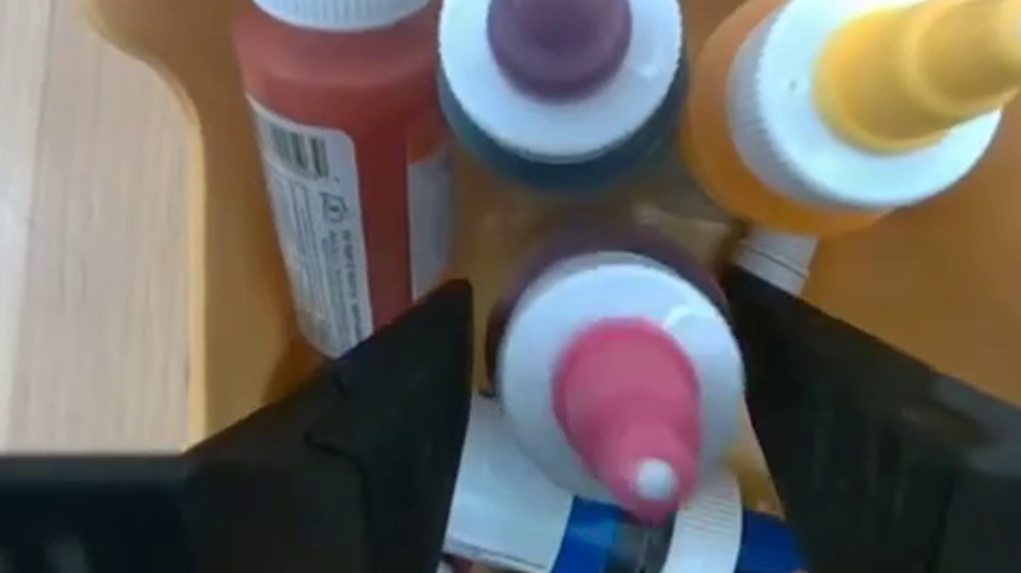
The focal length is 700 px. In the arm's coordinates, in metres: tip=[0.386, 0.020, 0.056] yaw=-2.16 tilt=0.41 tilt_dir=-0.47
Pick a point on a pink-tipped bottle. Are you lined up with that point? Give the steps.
Pink-tipped bottle: pixel (620, 370)
Spot straight below the gripper: (595, 326)
Error right in the picture ≈ 0.001 m
Error up in the picture ≈ 0.000 m
Picture right, in the arm's axes = (cos(yaw), sin(yaw)) = (cos(-2.16), sin(-2.16)) = (-0.556, -0.831)
Picture up, in the arm's axes = (-sin(yaw), cos(yaw)) = (0.831, -0.556)
Move = error right · picture right + error up · picture up = 0.001 · (-0.556, -0.831) + 0.000 · (0.831, -0.556) = (-0.001, -0.001) m
New position = tip + move = (0.386, 0.020) + (-0.001, -0.001) = (0.385, 0.019) m
Distance to move = √((-0.001)² + (-0.001)²) = 0.001 m
Lined up (within 0.02 m)? 0.001 < 0.02, so yes
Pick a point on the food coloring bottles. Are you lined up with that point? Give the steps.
Food coloring bottles: pixel (552, 63)
Spot straight below the gripper: (595, 326)
Error right in the picture ≈ -0.006 m
Error up in the picture ≈ 0.032 m
Picture right, in the arm's axes = (cos(yaw), sin(yaw)) = (cos(-2.16), sin(-2.16)) = (-0.556, -0.831)
Picture up, in the arm's axes = (-sin(yaw), cos(yaw)) = (0.831, -0.556)
Move = error right · picture right + error up · picture up = -0.006 · (-0.556, -0.831) + 0.032 · (0.831, -0.556) = (0.030, -0.013) m
New position = tip + move = (0.386, 0.020) + (0.030, -0.013) = (0.416, 0.007) m
Distance to move = √(0.030² + (-0.013)²) = 0.033 m
Lined up (within 0.02 m)? 0.033 ≥ 0.02, so no
